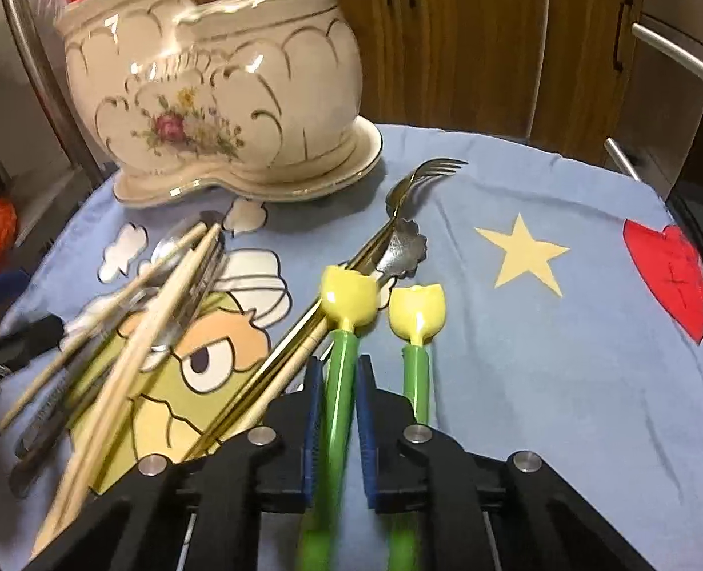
[INFO] camera depth of the gold-toned fork @ (409,187): 7.3 in.
[INFO] estimated depth of the surface at (544,35): 26.8 in.
[INFO] est. distance the blue cartoon cloth @ (568,354) to the gold-toned fork @ (409,187): 4.7 in.
[INFO] the surface at (121,60) depth estimate: 4.6 in.
[INFO] closer one (the surface at (149,80), the surface at (164,124)): The surface at (149,80).
[INFO] the blue cartoon cloth @ (568,354) depth (from camera): 5.0 in.
[INFO] the surface at (536,447) z-depth: 4.2 in.
